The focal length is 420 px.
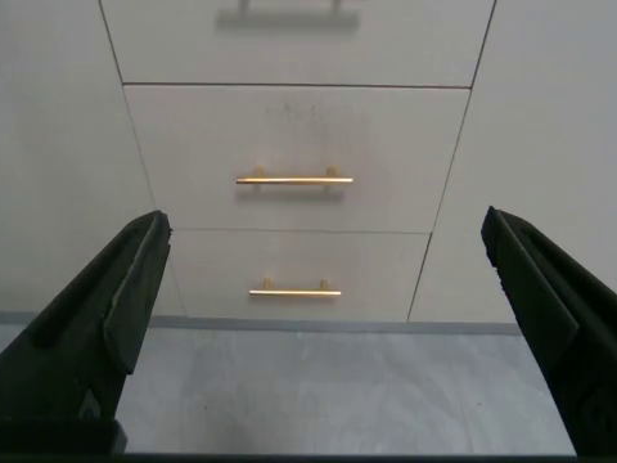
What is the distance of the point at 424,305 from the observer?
0.81 meters

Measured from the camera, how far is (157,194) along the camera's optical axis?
1.992 feet

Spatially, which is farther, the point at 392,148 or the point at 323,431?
the point at 323,431

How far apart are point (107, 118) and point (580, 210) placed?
688mm

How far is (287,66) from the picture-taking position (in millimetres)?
484

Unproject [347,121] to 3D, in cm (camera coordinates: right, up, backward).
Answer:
(4.9, 13.9, -53.4)

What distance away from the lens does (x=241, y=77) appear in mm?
491

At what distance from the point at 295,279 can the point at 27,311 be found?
1.906 feet

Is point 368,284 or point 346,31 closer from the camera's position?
point 346,31

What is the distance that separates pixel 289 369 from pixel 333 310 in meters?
0.15

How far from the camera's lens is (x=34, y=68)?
478 millimetres

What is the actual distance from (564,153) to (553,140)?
0.03 m

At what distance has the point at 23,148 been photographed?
55.5 centimetres

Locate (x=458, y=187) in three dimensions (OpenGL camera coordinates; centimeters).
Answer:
(21.5, 6.4, -61.1)

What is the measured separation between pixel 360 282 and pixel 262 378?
0.27 metres

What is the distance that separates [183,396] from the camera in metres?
0.80

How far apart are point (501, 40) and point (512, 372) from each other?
2.056 feet

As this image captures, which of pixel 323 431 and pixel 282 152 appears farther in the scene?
pixel 323 431

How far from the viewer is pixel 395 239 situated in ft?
2.24

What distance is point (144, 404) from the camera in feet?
2.58

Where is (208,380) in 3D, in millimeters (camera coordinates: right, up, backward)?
(-195, -290, -814)
